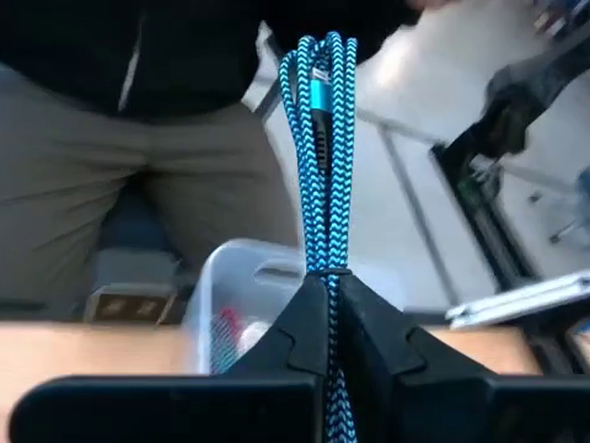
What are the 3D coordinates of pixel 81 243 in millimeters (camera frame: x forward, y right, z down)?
(490, -267, 27)

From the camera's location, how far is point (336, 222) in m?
0.11

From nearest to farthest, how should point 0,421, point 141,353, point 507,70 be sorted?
point 0,421
point 141,353
point 507,70

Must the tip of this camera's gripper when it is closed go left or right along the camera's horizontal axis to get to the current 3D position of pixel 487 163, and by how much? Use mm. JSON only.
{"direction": "right", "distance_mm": 264}

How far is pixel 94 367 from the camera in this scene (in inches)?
9.00

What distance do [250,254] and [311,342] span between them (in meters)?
0.17

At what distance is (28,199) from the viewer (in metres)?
0.46

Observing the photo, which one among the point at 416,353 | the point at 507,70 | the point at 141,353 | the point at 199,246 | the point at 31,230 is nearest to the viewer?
the point at 416,353

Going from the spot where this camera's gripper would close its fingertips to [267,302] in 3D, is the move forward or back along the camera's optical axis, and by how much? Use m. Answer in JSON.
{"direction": "forward", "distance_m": 0.161}

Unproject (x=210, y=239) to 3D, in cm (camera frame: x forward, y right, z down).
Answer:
(61.2, -13.0, 2.8)

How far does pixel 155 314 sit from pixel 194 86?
0.44 metres

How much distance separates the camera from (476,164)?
0.56 meters

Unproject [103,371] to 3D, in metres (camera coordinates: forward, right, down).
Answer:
(0.230, -0.113, 0.088)

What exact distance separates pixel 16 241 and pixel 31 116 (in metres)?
0.17

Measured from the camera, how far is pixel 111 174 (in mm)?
551

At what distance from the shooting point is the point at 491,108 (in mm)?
518

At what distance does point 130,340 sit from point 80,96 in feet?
1.37

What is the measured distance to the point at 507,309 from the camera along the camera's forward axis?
40.0 cm

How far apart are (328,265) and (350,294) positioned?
1.7cm

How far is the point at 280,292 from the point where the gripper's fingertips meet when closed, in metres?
0.16

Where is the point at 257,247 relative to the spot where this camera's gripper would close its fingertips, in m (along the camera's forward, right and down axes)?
(0.129, -0.031, -0.003)

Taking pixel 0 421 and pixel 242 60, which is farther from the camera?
pixel 242 60

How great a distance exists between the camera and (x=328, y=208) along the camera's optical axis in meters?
0.11

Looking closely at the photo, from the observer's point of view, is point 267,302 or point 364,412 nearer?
point 364,412

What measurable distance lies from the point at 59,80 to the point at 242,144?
282 mm

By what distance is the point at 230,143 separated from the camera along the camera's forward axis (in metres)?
0.67

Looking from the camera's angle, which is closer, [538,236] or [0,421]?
[0,421]
